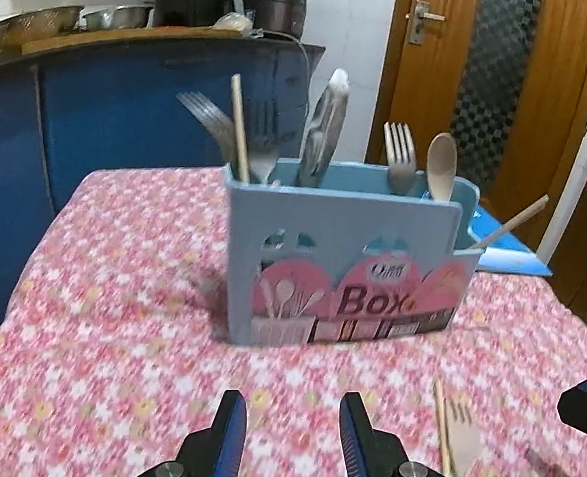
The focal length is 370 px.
Comparing how far the spot at pixel (140, 60) and the chopstick at (443, 431) are from the camera, the farther is the spot at pixel (140, 60).
The spot at pixel (170, 55) sits 0.683 meters from the camera.
The z-distance from the camera to the spot at pixel (188, 173) is 0.500 meters.
Comparing how far the spot at pixel (316, 216) and the spot at pixel (453, 168) are from the camera, the farther is the spot at pixel (453, 168).
The extra depth of the spot at pixel (147, 288) over the spot at pixel (218, 444) is 0.196 meters.
The actual distance between the chopstick at (443, 431) and the spot at pixel (218, 444) is close to 0.174 meters.
